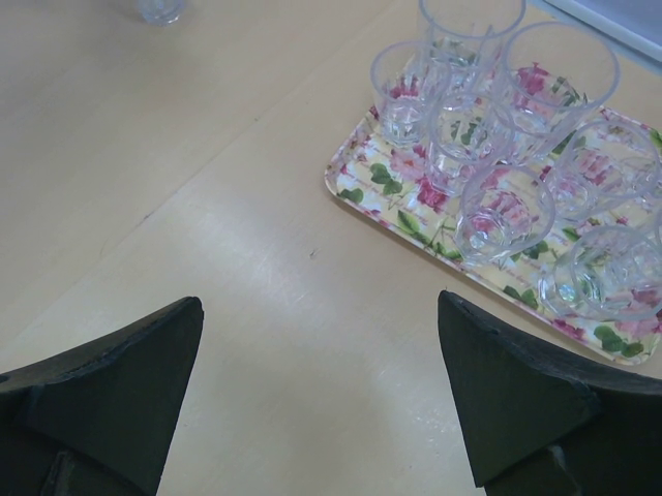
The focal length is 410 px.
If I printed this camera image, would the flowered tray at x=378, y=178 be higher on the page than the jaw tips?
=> Yes.
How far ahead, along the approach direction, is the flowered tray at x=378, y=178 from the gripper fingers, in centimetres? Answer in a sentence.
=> The approach-axis offset between the TCP and the flowered tray at x=378, y=178 is 20.8 cm.
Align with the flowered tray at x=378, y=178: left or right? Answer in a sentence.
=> Aligning the TCP with the flowered tray at x=378, y=178 requires a shift to the right.
